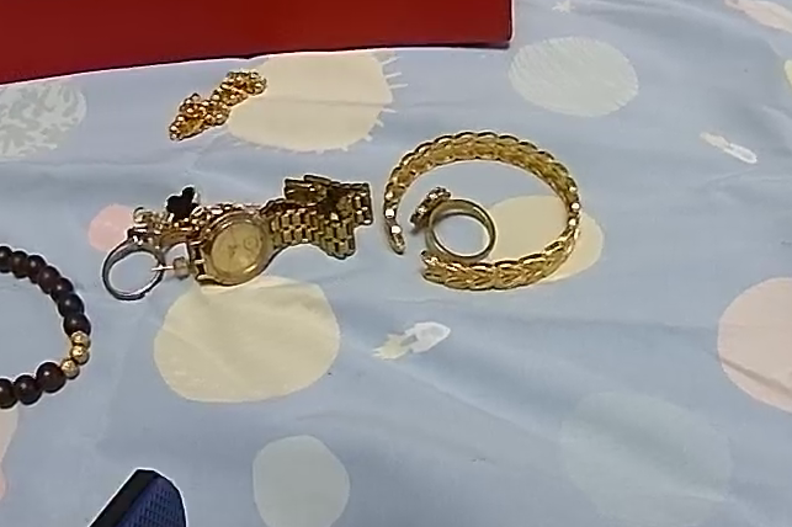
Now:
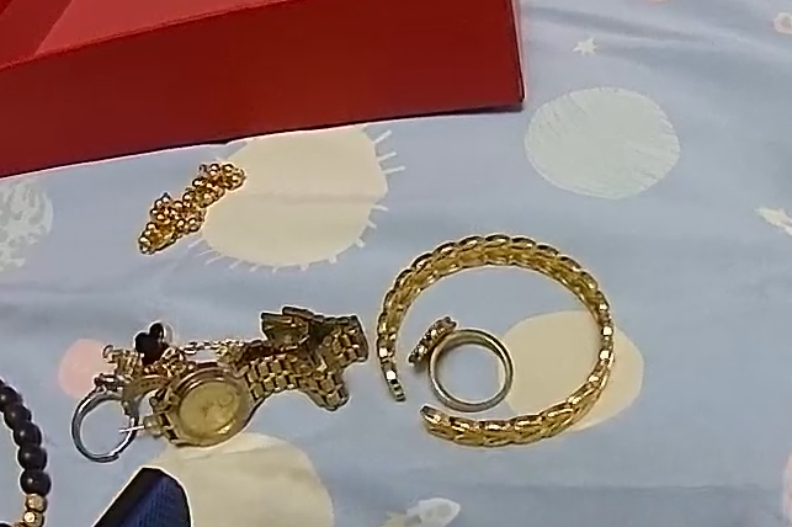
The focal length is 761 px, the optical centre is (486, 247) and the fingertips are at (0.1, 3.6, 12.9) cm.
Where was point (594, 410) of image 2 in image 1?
[563, 267]
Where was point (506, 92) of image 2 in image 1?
[497, 32]
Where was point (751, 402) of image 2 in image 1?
[693, 270]
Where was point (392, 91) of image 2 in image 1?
[399, 25]
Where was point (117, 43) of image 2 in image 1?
out of view
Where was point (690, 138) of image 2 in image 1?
[648, 79]
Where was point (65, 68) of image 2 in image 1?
out of view
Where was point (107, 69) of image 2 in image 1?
out of view
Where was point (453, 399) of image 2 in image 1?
[446, 250]
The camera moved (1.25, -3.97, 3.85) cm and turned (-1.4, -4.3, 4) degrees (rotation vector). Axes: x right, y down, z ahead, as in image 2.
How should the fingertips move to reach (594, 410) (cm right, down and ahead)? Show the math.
In image 1: (563, 267)
Lens distortion: small
Without the rotation = (563, 267) rotated by (1.4, 4.3, -4) degrees = (622, 241)
Shift in y = 241 - 410 = -169 px
Pixels from centre = 241 - 247 = -6 px
Depth = (focal length * move down - pixels from centre * move ahead) / shift = (761 * (-3.97) - (-6) * 3.85) / (-169) = (-3021.17 - (-23.1)) / (-169) = -2998.07 / (-169) = 17.7 cm
Right of the camera = (x - centre x) * depth / focal length = (594 - 486) * 17.7 / 761 = 2.5 cm
Down from the camera = (y - centre y) * depth / focal length = (410 - 247) * 17.7 / 761 = 3.8 cm
Offset = (right, down, depth) - fingertips = (2.5, 3.8, 17.7) - (0.1, 3.6, 12.9) = (2.4, 0.2, 4.8) cm
Would the fingertips close on that exact spot? no
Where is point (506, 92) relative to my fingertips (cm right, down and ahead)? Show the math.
In image 1: (497, 32)
Lens distortion: too large to triangulate
Depth by eye ≈ 23.0 cm
Right of the camera = (x - centre x) * depth / focal length = (506 - 486) * 23.0 / 761 = 0.6 cm
Down from the camera = (y - centre y) * depth / focal length = (92 - 247) * 23.0 / 761 = -4.7 cm
Offset = (right, down, depth) - fingertips = (0.6, -4.7, 23.0) - (0.1, 3.6, 12.9) = (0.5, -8.3, 10.1) cm
Would the fingertips close on that exact spot? no
